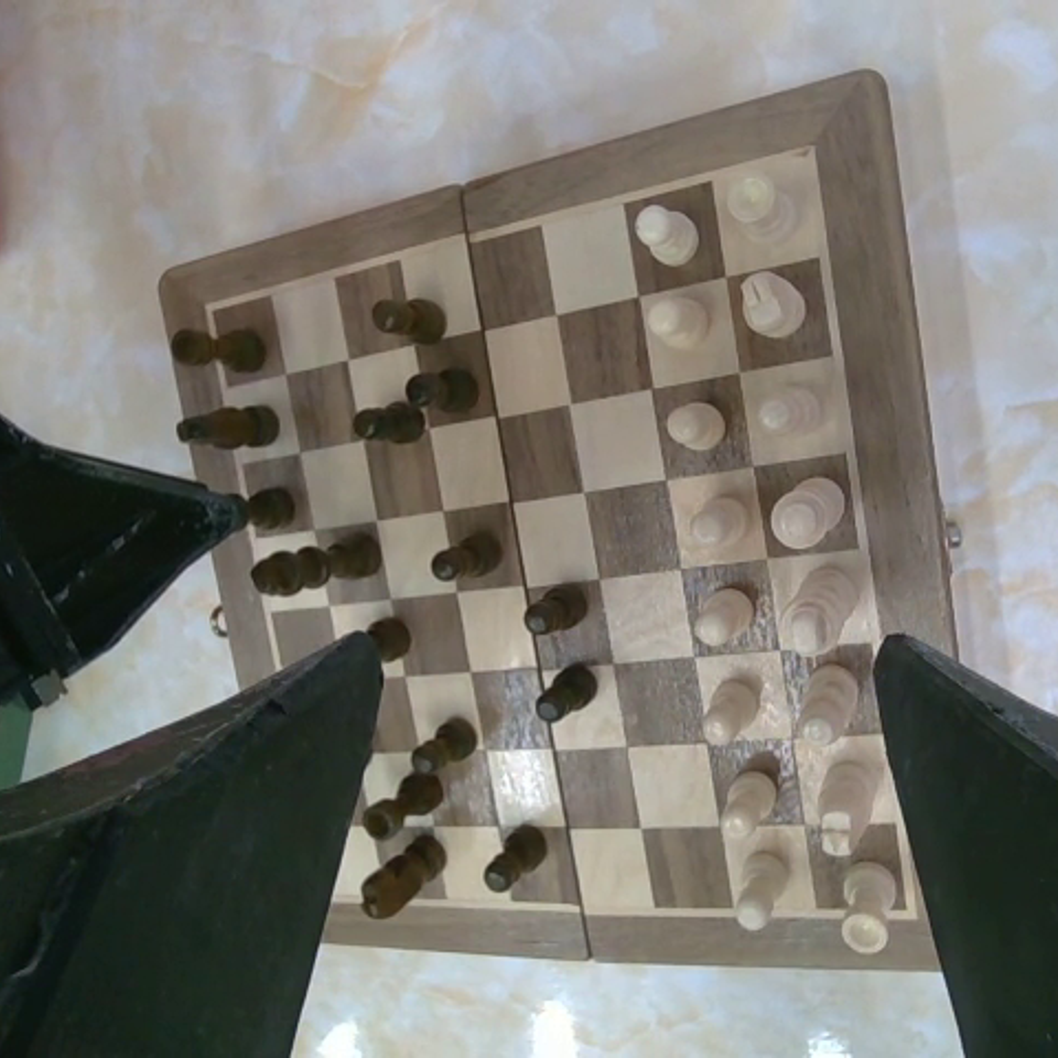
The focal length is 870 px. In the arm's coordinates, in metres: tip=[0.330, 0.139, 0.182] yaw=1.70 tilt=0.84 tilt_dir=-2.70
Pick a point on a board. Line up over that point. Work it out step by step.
Board: pixel (915, 441)
Going straight down, the gripper lands at: (776, 563)
Offset right in the picture ≈ 0.042 m
Offset up in the picture ≈ 0.040 m
Picture right, in the arm's axes = (cos(yaw), sin(yaw)) = (cos(1.70), sin(1.70)) = (-0.129, 0.992)
Picture up, in the arm's axes = (-sin(yaw), cos(yaw)) = (-0.992, -0.129)
Move = offset right × picture right + offset up × picture up = 0.042 × (-0.129, 0.992) + 0.040 × (-0.992, -0.129) = (-0.045, 0.037) m
Goal = tip + move = (0.330, 0.139) + (-0.045, 0.037) = (0.285, 0.176) m
Distance to move = √((-0.045)² + 0.037²) = 0.058 m
Lined up before moving (within 0.02 m)? 0.058 ≥ 0.02, so no
